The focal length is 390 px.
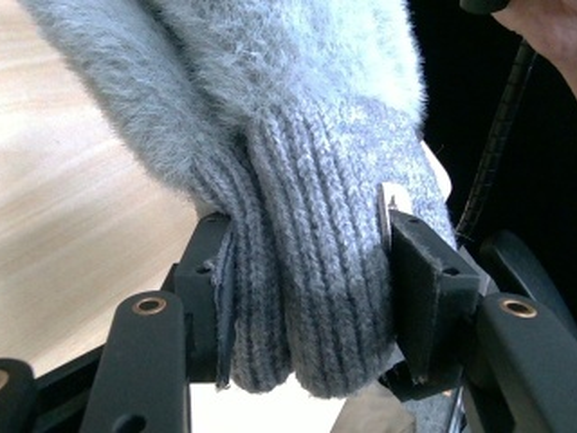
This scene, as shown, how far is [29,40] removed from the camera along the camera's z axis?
0.757 feet

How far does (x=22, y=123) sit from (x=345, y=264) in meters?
0.209

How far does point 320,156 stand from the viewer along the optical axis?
0.090 m

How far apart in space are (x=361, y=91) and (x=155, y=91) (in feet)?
0.178

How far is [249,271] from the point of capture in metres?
0.091

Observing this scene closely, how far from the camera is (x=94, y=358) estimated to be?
6.5 cm

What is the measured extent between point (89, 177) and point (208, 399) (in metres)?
0.141

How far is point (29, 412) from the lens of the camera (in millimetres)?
49

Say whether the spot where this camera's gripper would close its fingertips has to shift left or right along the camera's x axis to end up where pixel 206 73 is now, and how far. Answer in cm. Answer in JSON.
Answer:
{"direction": "left", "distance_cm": 2.6}

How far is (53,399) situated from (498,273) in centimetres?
44.2

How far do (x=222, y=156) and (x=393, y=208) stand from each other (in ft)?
0.144

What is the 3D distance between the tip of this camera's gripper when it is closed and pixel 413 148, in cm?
4.2

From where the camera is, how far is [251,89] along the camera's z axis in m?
0.094

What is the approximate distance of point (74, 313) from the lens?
0.618ft

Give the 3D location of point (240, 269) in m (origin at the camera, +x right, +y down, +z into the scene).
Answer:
(-0.011, 0.012, 0.091)

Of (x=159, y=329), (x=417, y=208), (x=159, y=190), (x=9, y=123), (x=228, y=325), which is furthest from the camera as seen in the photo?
(x=159, y=190)

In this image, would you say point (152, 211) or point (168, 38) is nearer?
point (168, 38)

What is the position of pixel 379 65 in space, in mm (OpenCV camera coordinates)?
(27, -45, 117)

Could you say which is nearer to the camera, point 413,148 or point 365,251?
point 365,251

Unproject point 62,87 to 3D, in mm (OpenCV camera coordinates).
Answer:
(-138, -78, 232)

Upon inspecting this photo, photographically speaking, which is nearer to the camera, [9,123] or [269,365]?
[269,365]

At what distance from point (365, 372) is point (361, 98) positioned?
0.069 m

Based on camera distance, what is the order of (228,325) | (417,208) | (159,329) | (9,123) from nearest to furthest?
(159,329) < (228,325) < (417,208) < (9,123)

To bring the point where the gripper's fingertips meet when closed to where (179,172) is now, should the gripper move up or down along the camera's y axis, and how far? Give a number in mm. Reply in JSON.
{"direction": "up", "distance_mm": 18}

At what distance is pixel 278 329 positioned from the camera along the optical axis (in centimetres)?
9.1

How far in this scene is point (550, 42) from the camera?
7.96 inches

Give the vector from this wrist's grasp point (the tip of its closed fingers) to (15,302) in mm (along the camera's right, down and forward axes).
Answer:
(-132, 32, 61)
